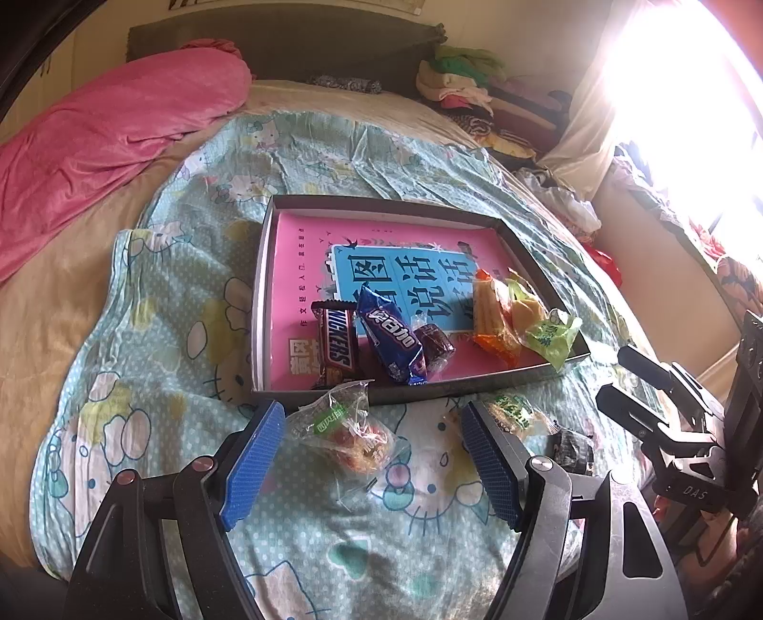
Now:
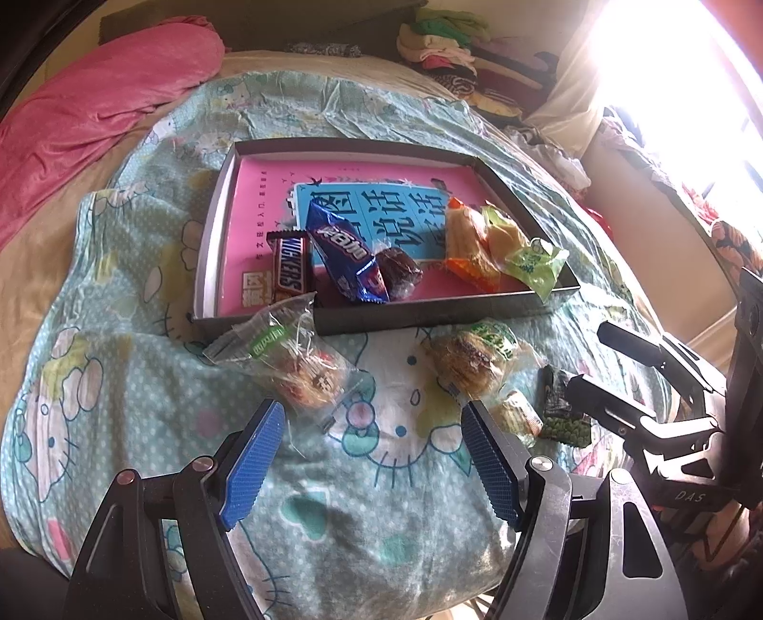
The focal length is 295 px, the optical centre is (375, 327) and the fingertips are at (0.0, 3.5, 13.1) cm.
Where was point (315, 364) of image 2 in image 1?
[370, 440]
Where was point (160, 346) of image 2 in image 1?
[216, 410]
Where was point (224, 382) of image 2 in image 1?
[281, 448]
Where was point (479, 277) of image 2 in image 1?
[503, 350]
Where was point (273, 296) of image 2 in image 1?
[322, 368]
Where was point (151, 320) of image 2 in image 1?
[200, 379]
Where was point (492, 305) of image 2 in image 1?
[512, 376]
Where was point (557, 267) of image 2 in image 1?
[571, 337]
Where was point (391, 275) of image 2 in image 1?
[428, 352]
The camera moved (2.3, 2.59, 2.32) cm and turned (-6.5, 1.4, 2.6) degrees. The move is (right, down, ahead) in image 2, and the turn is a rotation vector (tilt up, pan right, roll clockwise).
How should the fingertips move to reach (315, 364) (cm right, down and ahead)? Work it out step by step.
Match in image 1: (370, 440)
Lens distortion: small
With the camera's turn undone = (370, 440) rotated by (6.5, -1.4, -2.6) degrees = (367, 403)
Shift in x = 367 - 315 = 52 px
Pixels from centre = 367 - 375 = -8 px
Depth = (focal length * move right - pixels from centre * move ahead) / shift = (295 * 2.3 - (-8) * 2.32) / 52 = (678.5 - (-18.56)) / 52 = 697.06 / 52 = 13.4 cm
Right of the camera = (x - centre x) * depth / focal length = (315 - 375) * 13.4 / 295 = -2.7 cm
Down from the camera = (y - centre y) * depth / focal length = (364 - 327) * 13.4 / 295 = 1.7 cm
Offset = (right, down, depth) - fingertips = (-2.7, 1.7, 13.4) - (0.0, 3.5, 13.1) = (-2.7, -1.8, 0.3) cm
Is that point where the fingertips would close? maybe
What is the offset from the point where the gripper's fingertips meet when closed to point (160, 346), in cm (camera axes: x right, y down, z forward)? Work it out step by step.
Match in image 1: (216, 410)
Lens distortion: too large to triangulate
Depth by eye ~ 13.1 cm
Right of the camera ~ -11.9 cm
Down from the camera ~ 1.0 cm
Offset = (right, down, depth) - fingertips = (-11.9, 1.0, 13.1) - (0.0, 3.5, 13.1) = (-11.9, -2.5, 0.0) cm
Is that point where the fingertips would close? no
